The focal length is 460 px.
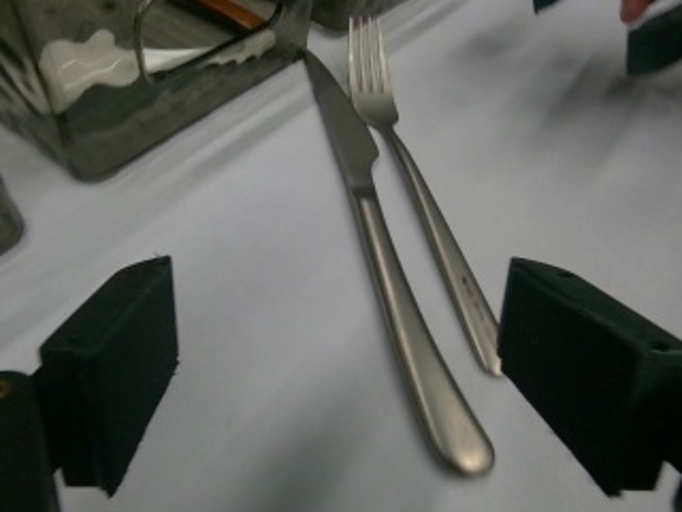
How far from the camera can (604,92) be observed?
299 millimetres

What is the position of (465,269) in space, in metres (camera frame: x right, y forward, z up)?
(0.048, 0.186, -0.005)

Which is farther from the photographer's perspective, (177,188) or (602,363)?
(177,188)

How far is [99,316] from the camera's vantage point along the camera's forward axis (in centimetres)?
6.9

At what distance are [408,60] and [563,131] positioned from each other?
0.096 metres

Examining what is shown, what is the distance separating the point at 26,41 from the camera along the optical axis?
0.426 feet

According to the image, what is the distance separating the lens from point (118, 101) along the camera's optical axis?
16.4 centimetres

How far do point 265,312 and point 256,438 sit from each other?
4.3cm

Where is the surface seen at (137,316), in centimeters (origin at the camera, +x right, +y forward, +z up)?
(-3.4, 7.5, -1.0)

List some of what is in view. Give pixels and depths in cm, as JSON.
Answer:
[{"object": "knife", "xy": [380, 244], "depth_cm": 18.4}]

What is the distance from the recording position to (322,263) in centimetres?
17.8

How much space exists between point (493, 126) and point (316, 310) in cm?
15.4

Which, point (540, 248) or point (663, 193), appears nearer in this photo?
point (540, 248)

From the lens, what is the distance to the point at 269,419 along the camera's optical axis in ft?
0.458

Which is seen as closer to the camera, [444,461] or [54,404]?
[54,404]

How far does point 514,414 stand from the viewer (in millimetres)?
158

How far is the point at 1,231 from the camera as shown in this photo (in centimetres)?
14.6

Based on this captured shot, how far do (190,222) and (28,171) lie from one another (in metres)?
0.070
